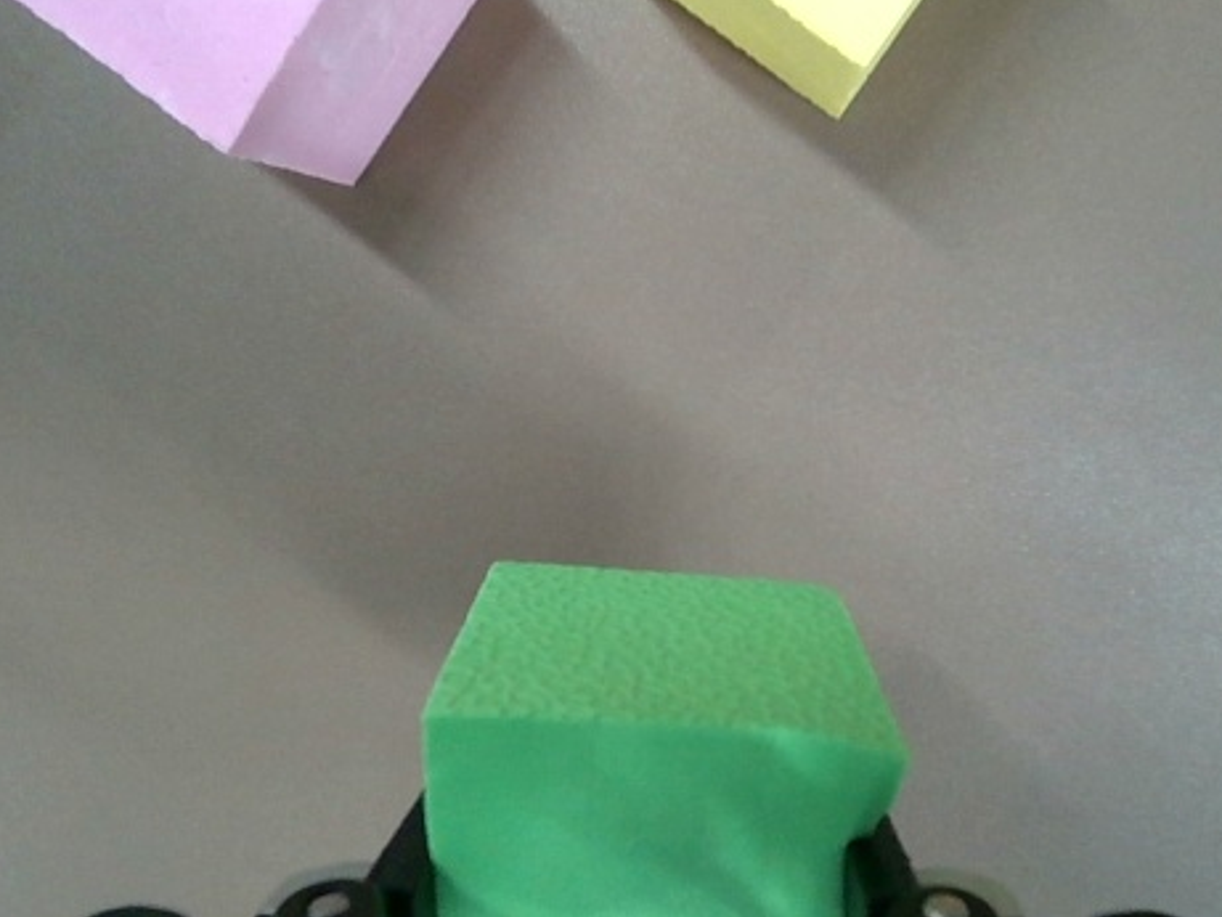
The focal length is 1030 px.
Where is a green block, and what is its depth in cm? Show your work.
Position in the image: (666, 751)
Endpoints: (431, 826), (863, 832)
Span in pixels = √((863 − 431)² + (832 − 826)²) = 432 px
True span ≈ 5.4 cm
Distance from the camera = focal length × true span ÷ span in pixels = 1030 × 5.4 ÷ 432 = 12.9 cm
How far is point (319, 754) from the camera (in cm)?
26.6
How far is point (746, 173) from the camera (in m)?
0.237
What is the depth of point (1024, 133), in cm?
23.2
